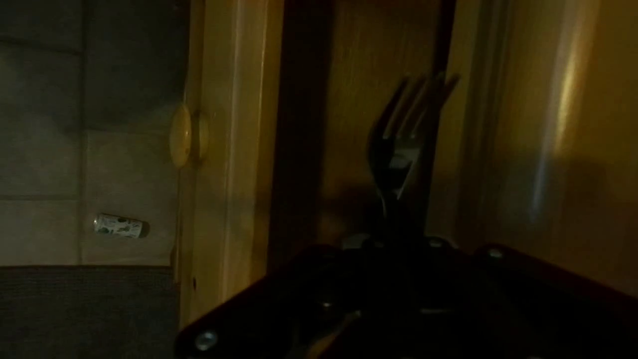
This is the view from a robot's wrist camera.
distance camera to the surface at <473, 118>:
223 millimeters
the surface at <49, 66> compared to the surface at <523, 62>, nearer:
The surface at <523, 62>
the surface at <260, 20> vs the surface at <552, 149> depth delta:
35 millimeters
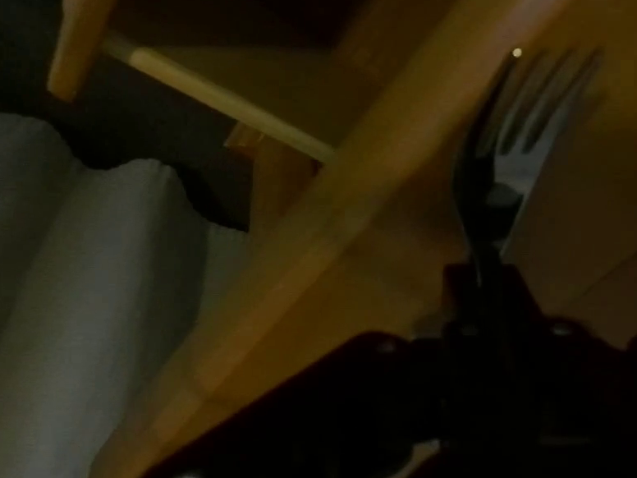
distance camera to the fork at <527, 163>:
147 millimeters
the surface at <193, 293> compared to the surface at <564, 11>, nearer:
The surface at <564, 11>
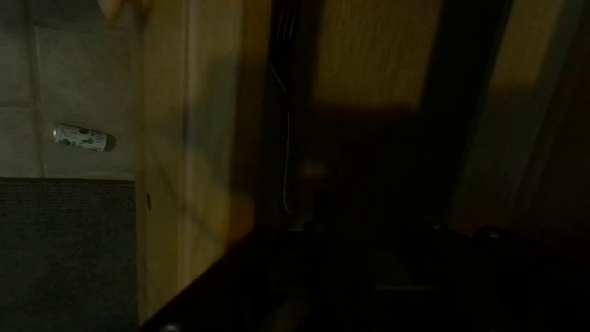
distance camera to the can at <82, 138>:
750 millimeters
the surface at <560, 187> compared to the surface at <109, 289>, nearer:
The surface at <560, 187>
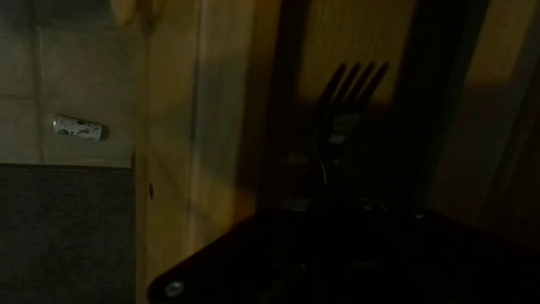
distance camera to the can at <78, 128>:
748 millimeters
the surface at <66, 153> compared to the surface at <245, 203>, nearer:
The surface at <245, 203>
